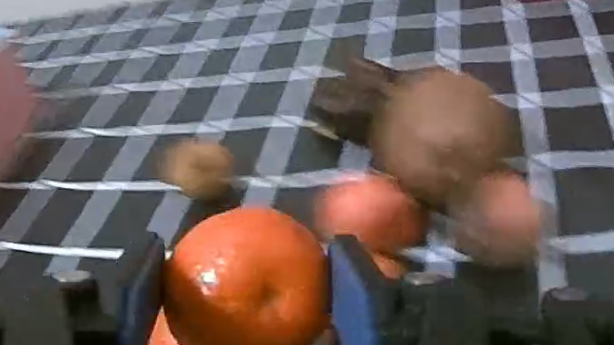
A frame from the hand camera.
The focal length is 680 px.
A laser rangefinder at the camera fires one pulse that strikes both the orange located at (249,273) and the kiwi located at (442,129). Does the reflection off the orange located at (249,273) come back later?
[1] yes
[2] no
2
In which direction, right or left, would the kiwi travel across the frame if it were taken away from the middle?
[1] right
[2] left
1
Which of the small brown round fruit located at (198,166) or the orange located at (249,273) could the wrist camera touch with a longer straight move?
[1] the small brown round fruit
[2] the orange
1
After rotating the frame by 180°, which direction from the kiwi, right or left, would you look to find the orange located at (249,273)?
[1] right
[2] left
1
